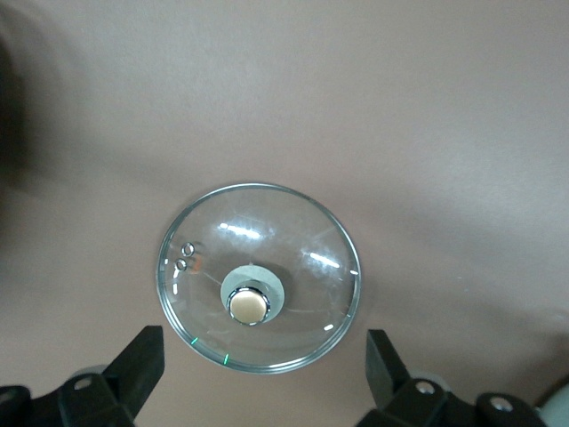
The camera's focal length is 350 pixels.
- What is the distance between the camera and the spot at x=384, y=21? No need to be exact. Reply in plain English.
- The estimated depth of the spot at x=384, y=21 from the camera is 0.34 m.
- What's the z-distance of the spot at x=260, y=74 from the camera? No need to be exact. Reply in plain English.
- In this image, the depth of the spot at x=260, y=74 is roughly 0.36 m.
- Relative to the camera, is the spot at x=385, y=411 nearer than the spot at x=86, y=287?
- Yes.
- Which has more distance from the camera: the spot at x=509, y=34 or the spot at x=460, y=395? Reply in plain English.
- When the spot at x=460, y=395 and the spot at x=509, y=34 are compared by camera distance, the farther is the spot at x=460, y=395.
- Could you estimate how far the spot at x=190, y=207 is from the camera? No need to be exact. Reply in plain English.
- The scene depth at the spot at x=190, y=207 is 0.39 m.
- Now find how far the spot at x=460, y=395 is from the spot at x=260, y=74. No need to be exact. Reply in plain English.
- The segment joining the spot at x=260, y=74 and the spot at x=460, y=395 has a length of 0.46 m.
